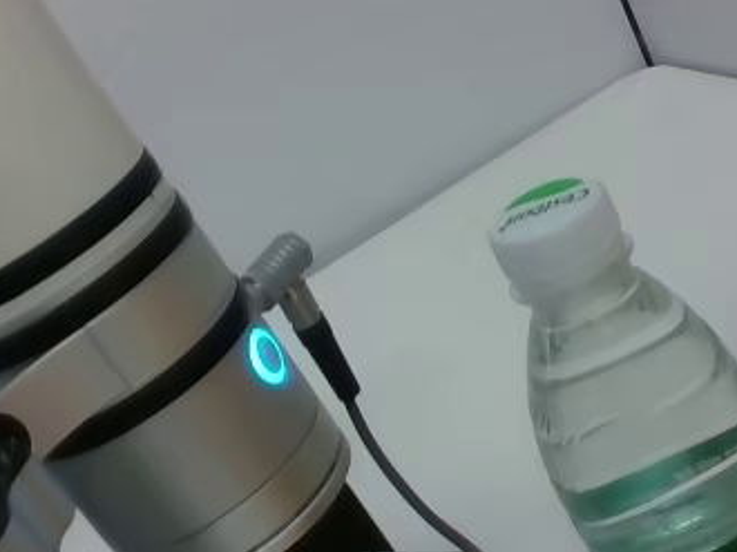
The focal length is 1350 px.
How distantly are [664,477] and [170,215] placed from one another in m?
0.143

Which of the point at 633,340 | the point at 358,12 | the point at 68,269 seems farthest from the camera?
the point at 358,12

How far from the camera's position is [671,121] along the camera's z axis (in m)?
0.807

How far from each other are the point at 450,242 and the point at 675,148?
5.63 inches

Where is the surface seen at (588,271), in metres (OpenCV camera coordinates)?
(0.054, -0.001, 0.328)

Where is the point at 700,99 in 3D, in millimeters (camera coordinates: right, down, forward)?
(201, -107, 817)

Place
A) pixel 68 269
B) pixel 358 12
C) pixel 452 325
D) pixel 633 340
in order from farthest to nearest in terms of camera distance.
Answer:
pixel 358 12 → pixel 452 325 → pixel 633 340 → pixel 68 269

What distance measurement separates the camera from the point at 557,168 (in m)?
0.829

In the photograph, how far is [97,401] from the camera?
279 millimetres

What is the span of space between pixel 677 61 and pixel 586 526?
572 millimetres

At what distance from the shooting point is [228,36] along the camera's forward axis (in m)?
0.825

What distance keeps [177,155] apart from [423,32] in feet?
0.565

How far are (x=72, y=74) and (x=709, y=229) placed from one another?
0.458m

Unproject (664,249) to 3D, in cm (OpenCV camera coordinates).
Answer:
(14.9, -1.4, 67.7)

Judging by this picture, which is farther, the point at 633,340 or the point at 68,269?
the point at 633,340

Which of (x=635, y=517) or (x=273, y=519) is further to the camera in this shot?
(x=635, y=517)

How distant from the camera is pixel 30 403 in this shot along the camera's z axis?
0.881 feet

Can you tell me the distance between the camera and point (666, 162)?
763 mm

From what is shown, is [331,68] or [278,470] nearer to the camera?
[278,470]

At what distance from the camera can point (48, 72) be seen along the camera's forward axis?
0.890 ft

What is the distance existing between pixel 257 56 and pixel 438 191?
0.490 ft

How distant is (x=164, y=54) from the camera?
817mm

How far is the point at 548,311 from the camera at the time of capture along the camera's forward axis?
0.336 metres
